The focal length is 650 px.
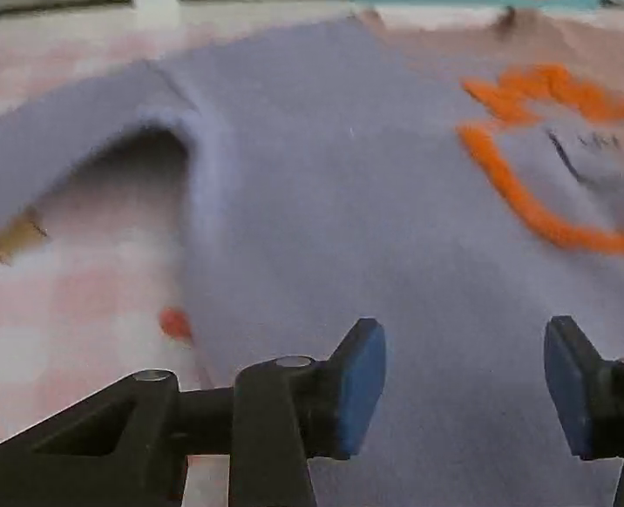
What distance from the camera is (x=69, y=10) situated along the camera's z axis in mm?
521

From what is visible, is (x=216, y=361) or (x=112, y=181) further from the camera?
(x=112, y=181)

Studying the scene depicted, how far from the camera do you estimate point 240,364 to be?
18.8cm

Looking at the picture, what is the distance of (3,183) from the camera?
274 millimetres

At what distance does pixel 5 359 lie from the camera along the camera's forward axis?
0.661ft

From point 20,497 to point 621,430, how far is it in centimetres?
8.3

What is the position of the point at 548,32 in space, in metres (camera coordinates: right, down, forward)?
(0.164, -0.156, 0.419)

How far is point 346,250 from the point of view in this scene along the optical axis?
0.765 ft

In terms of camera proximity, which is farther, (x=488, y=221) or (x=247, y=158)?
(x=247, y=158)

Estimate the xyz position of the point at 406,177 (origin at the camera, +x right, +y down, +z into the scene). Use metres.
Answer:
(0.040, -0.032, 0.271)

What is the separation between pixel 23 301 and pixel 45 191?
5.9cm

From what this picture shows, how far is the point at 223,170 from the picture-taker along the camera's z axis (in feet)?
0.887

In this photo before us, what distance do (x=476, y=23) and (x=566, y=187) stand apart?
0.282m

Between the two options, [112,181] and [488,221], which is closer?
[488,221]

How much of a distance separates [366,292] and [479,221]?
0.061 meters

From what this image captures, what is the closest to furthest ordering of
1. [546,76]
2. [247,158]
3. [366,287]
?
1. [366,287]
2. [247,158]
3. [546,76]

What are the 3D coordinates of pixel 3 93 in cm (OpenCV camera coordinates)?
(-20.3, -9.3, 37.6)

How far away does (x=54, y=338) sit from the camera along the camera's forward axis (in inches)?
8.29

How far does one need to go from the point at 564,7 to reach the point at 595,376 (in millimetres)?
547

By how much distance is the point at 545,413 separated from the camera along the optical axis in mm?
167

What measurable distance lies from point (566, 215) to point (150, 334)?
166mm

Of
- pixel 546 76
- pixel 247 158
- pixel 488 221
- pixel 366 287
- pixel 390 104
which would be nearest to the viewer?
pixel 366 287

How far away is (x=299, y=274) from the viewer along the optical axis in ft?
0.732
